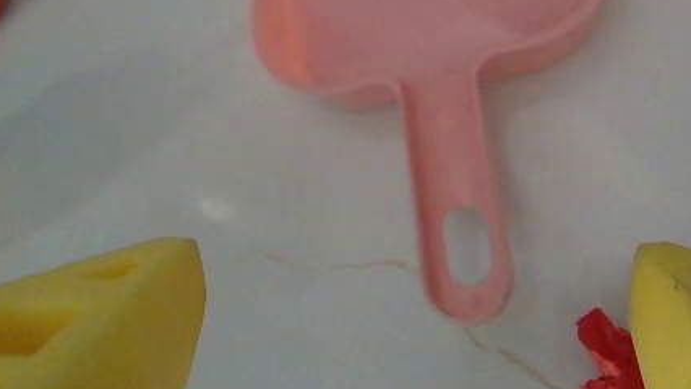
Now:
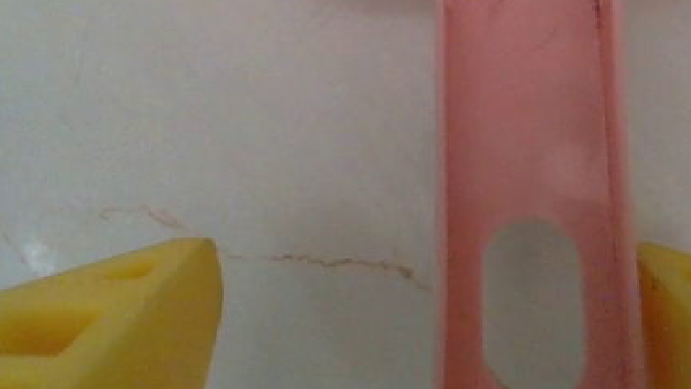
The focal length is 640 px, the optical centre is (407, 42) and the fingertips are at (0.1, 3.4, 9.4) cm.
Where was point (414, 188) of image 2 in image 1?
[403, 218]
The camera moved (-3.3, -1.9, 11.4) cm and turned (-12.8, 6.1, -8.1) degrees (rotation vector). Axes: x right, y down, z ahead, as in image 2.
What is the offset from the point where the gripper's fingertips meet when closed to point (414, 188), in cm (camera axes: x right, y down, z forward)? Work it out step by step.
In image 1: (403, 218)
Lens distortion: small
With the camera's turn undone = (403, 218) rotated by (12.8, -6.1, 8.1) degrees = (322, 65)
Disparity in y = 65 - 188 = -123 px
Pixels from centre = 65 - 42 = 23 px
Depth = (focal length * move down - pixels from centre * move ahead) / disparity = (640 * (-1.9) - 23 * 11.4) / (-123) = (-1216 - 262.2) / (-123) = -1478.2 / (-123) = 12.0 cm
Right of the camera = (x - centre x) * depth / focal length = (414 - 407) * 12.0 / 640 = 0.1 cm
Down from the camera = (y - centre y) * depth / focal length = (188 - 42) * 12.0 / 640 = 2.7 cm
From the fingertips = (right, down, depth) - fingertips = (0.1, 2.7, 12.0) - (0.1, 3.4, 9.4) = (0.0, -0.7, 2.6) cm
Would the fingertips close on that exact spot? no
